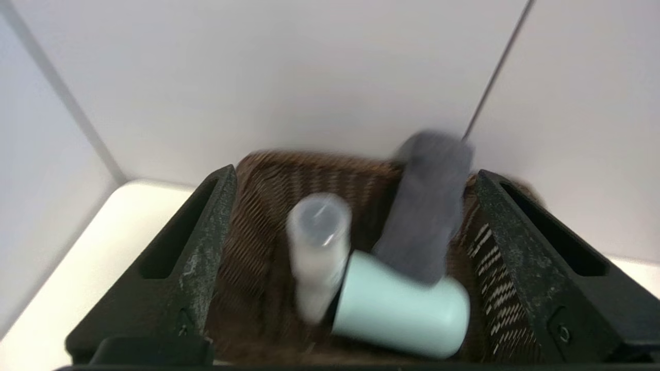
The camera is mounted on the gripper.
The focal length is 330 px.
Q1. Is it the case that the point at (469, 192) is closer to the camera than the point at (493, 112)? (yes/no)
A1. No

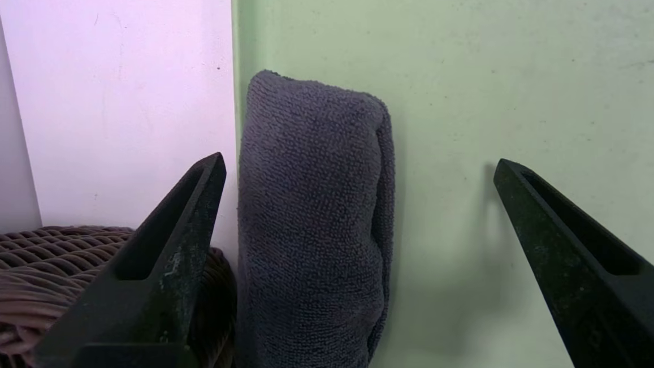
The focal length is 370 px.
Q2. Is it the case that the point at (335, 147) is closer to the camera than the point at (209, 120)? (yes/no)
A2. Yes

